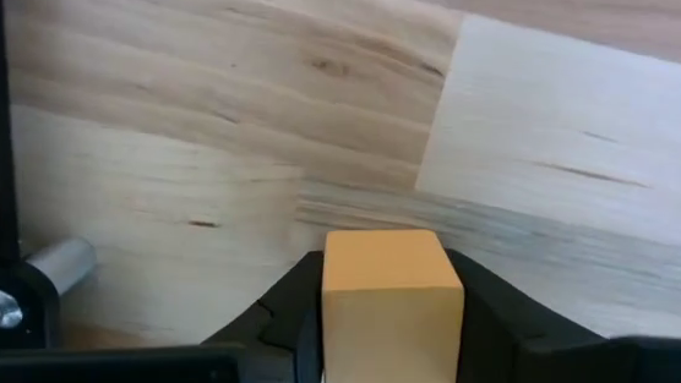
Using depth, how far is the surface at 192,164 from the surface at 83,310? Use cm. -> 6.0 cm
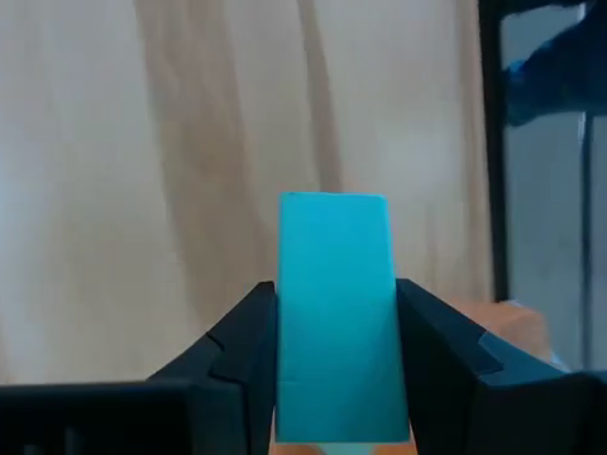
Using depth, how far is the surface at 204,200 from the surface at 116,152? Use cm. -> 5.0 cm
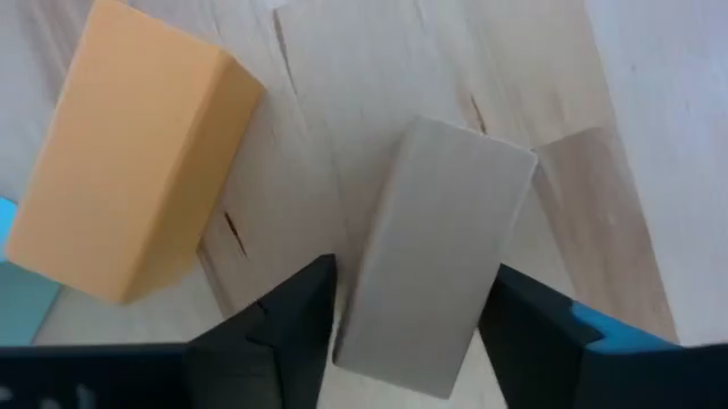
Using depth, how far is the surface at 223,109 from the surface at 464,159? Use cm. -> 5.6 cm
